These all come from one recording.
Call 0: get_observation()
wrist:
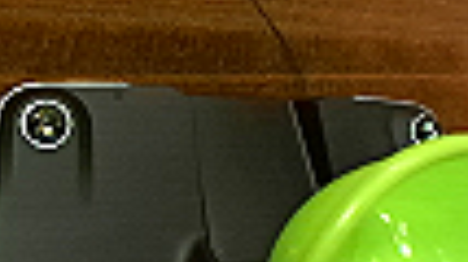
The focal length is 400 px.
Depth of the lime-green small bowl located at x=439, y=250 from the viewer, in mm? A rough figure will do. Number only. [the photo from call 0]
137

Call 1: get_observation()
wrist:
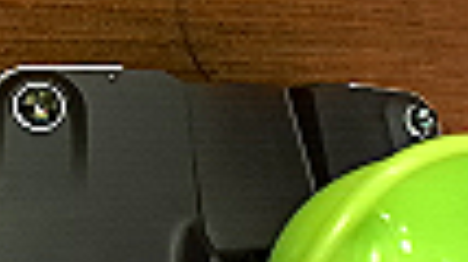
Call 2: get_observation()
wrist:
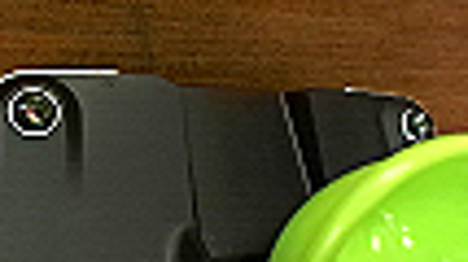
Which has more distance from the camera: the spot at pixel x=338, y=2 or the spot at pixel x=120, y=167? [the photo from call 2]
spot at pixel x=338, y=2

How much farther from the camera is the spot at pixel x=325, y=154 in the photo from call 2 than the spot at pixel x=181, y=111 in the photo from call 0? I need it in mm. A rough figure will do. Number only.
85

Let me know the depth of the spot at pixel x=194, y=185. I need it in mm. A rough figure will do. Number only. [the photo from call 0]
454

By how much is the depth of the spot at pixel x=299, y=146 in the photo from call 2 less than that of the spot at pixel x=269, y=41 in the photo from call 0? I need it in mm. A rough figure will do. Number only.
346

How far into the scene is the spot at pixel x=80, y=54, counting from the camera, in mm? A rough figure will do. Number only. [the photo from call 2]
747

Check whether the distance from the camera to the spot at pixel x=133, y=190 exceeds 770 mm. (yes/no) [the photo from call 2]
No.

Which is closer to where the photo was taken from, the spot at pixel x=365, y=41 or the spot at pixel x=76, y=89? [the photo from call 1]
spot at pixel x=76, y=89

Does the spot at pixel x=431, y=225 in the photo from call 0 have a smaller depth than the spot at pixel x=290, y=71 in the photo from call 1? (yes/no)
Yes.

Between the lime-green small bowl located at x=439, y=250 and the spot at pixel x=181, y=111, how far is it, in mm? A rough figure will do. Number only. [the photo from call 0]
376

